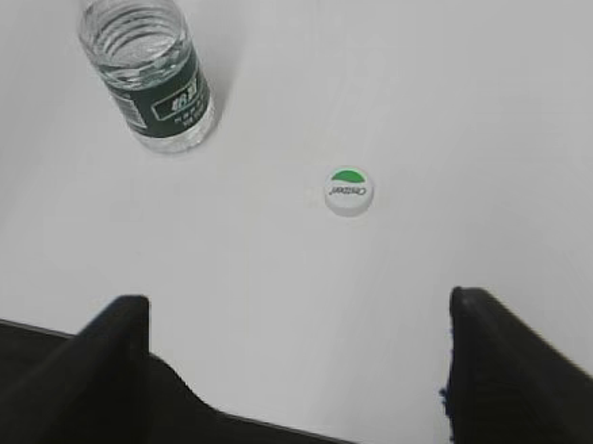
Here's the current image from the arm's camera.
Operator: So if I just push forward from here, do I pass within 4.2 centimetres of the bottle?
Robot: no
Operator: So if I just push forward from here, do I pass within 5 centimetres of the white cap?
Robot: no
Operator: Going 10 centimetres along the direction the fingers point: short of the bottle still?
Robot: yes
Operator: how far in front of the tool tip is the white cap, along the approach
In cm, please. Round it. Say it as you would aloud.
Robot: twenty-nine centimetres
